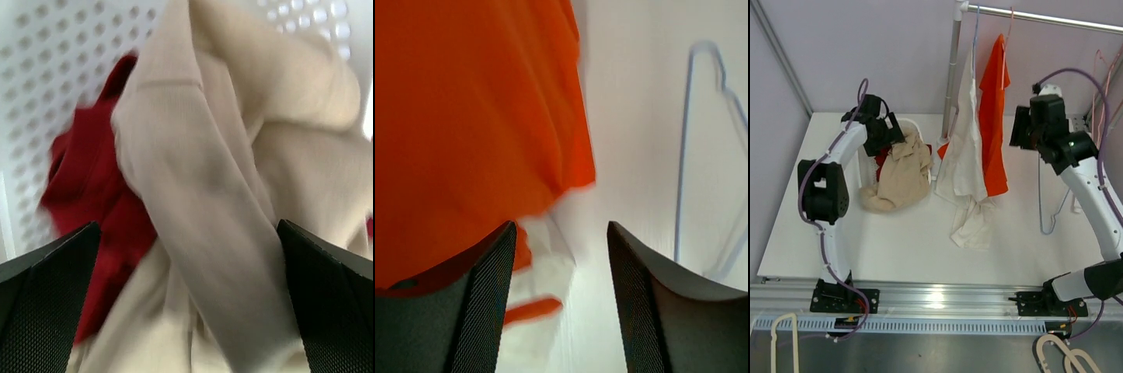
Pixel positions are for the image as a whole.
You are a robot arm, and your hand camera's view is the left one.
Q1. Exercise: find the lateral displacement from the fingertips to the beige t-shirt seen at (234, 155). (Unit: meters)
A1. 0.020m to the right or so.

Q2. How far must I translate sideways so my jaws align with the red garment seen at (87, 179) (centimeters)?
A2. Close to 5.0cm to the left.

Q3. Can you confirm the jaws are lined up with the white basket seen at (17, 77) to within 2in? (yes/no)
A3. no

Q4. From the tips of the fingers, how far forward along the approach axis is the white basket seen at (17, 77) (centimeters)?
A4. Something like 8.5cm.

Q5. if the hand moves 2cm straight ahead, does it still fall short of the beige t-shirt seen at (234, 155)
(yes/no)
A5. no

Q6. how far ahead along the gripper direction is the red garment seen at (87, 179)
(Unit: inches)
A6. 0.8in.

